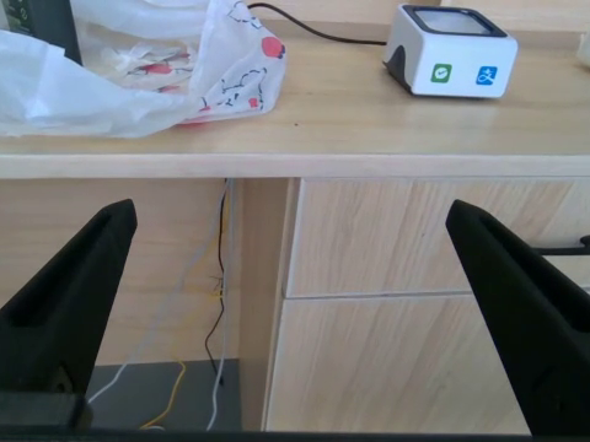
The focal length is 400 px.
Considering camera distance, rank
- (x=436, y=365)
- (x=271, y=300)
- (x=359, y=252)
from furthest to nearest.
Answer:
(x=436, y=365) > (x=271, y=300) > (x=359, y=252)

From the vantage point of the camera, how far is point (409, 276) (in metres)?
0.39

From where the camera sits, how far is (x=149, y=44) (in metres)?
0.42

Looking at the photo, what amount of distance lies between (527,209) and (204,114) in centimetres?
28.3

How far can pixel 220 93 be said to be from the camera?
0.31m

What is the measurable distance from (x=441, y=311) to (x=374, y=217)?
16.3cm

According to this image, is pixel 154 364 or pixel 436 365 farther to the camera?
pixel 154 364

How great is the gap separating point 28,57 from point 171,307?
877 millimetres

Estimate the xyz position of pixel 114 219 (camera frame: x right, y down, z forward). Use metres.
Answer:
(-0.052, 0.000, 0.111)

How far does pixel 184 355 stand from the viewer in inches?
44.57

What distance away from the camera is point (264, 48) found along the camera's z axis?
1.186 ft

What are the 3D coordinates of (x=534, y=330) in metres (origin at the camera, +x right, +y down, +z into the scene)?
(0.052, 0.024, 0.092)

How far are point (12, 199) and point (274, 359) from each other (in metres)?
0.66

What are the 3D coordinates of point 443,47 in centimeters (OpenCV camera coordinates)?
(13.7, -16.2, 38.7)

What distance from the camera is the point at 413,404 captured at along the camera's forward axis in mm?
538

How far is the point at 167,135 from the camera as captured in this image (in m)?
0.30

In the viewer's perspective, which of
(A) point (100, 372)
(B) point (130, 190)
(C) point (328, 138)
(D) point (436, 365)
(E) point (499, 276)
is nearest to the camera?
(E) point (499, 276)

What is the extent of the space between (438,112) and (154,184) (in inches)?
23.11

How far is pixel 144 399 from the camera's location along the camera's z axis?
1.03m

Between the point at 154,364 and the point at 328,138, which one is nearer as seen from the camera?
the point at 328,138

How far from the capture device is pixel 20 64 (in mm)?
203

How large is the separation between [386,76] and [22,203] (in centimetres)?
73.7

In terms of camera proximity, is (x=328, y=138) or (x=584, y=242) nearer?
(x=328, y=138)
